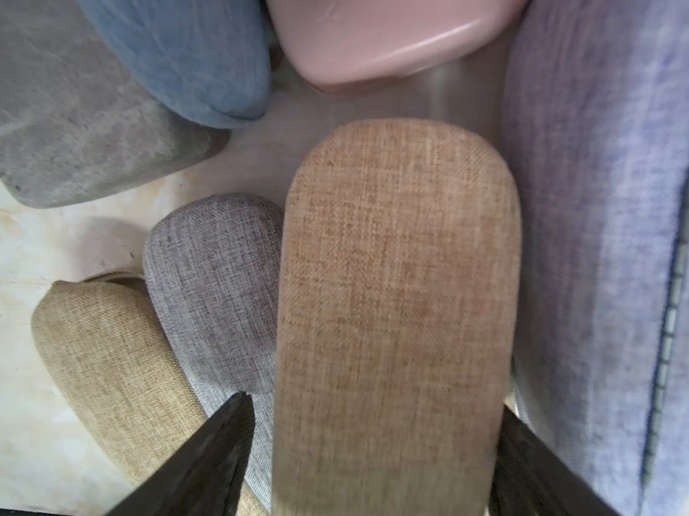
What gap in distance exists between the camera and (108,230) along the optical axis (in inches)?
5.25

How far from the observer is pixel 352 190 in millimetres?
66

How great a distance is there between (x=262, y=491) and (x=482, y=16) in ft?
0.56

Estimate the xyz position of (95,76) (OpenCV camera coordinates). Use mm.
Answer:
(-65, -44, 77)

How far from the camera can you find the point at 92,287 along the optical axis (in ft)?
0.37

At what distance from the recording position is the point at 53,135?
0.08 meters

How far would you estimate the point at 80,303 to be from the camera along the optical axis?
4.30 inches

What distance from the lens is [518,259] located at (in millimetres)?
66

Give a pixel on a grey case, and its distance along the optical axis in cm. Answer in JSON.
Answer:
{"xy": [213, 285], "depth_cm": 9.5}

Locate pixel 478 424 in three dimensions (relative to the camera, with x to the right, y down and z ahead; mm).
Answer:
(33, 38, 70)

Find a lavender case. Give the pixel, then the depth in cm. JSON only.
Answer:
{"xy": [612, 223], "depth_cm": 5.3}

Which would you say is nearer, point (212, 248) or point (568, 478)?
point (568, 478)

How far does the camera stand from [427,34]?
69 millimetres

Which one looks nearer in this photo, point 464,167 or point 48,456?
point 464,167

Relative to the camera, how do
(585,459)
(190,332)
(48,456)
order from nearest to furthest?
1. (585,459)
2. (190,332)
3. (48,456)

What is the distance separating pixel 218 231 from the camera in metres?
0.09

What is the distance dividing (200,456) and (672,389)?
0.11 metres

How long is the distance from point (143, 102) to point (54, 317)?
8.4 cm

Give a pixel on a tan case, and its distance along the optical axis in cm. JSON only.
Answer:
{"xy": [397, 290], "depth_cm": 6.7}

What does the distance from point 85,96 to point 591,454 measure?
15.9cm
